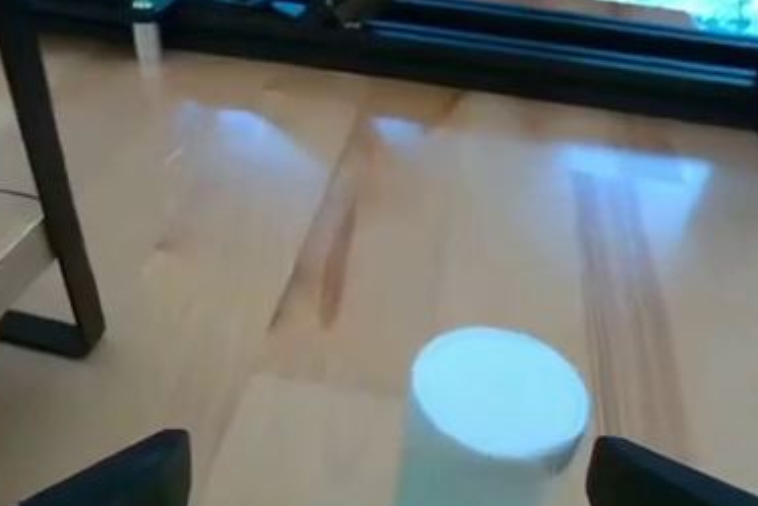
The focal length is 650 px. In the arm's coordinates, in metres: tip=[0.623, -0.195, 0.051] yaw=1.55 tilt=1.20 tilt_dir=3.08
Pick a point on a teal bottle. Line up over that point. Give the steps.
Teal bottle: at (482, 474)
Going straight down, the gripper lands at: (392, 466)
Offset right in the picture ≈ 0.010 m
Offset up in the picture ≈ -0.011 m
Picture right, in the arm's axes = (cos(yaw), sin(yaw)) = (cos(1.55), sin(1.55)) = (0.021, 1.000)
Picture up, in the arm's axes = (-sin(yaw), cos(yaw)) = (-1.000, 0.021)
Move = offset right · picture right + offset up · picture up = 0.010 · (0.021, 1.000) + (-0.011) · (-1.000, 0.021) = (0.011, 0.010) m
New position = tip + move = (0.623, -0.195) + (0.011, 0.010) = (0.634, -0.185) m
Length of the move = √(0.011² + 0.010²) = 0.015 m
Already lined up (within 0.02 m)? 0.015 < 0.02, so yes
